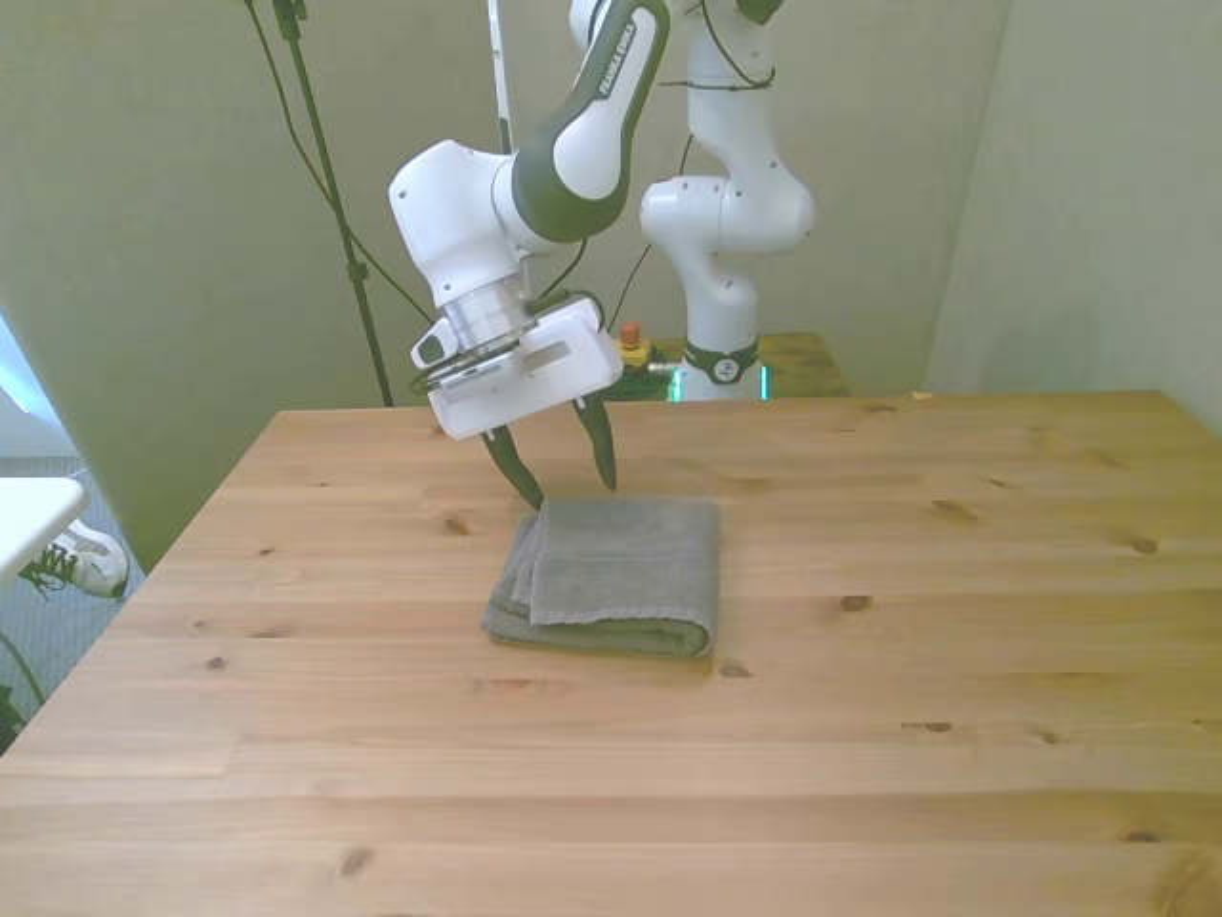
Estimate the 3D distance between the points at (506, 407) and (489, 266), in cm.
13.5
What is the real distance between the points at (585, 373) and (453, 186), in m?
0.197
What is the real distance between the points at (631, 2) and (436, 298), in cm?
31.2
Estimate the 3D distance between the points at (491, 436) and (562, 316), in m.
0.154
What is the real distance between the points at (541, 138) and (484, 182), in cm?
9.7
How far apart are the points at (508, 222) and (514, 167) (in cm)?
5.5
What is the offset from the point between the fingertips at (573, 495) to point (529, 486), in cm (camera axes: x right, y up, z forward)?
-4.5, 0.9, 0.8
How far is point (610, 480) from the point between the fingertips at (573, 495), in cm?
4.9
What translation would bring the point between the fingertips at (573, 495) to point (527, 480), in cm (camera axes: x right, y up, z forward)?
-4.7, 1.5, 0.7
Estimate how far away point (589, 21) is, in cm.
69.3
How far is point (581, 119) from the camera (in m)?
0.620
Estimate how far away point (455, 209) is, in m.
0.652
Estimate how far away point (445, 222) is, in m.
0.651
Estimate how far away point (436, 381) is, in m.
0.737
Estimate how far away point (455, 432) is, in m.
0.759
